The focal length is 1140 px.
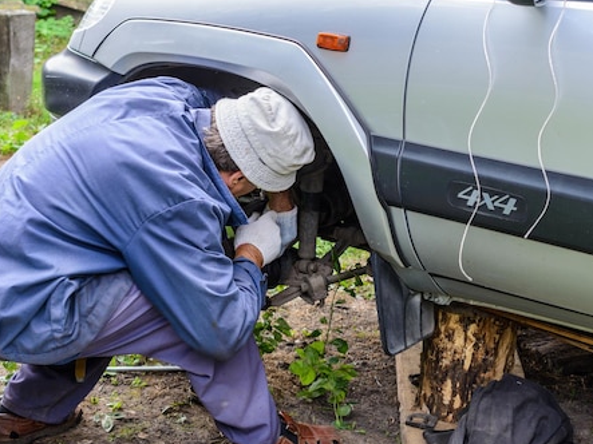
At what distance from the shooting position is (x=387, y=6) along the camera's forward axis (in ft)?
10.8

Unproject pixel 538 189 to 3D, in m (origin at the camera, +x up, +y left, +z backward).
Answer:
(0.09, -0.65, -3.10)

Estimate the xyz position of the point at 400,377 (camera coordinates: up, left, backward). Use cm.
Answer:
(-57, -38, -418)

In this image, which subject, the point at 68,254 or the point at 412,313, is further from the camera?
the point at 412,313

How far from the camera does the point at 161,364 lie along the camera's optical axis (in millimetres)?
4438

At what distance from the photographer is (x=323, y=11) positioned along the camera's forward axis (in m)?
3.39

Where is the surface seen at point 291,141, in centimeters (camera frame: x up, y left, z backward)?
(24, 2, -333)

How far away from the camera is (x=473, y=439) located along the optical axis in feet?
11.5

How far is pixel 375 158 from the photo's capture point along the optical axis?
3.35 m

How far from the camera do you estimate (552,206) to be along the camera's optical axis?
309 cm

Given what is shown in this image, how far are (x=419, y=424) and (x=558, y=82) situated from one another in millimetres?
1364

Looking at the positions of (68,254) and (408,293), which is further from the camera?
(408,293)

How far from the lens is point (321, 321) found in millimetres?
4641

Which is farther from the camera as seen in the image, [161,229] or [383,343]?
[383,343]

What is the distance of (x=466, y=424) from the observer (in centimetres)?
356

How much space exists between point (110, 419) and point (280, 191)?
1.07 meters

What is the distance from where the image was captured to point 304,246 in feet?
12.7

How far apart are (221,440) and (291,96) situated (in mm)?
1243

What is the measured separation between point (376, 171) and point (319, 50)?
1.32 ft

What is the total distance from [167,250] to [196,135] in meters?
0.38

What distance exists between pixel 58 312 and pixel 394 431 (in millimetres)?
1444
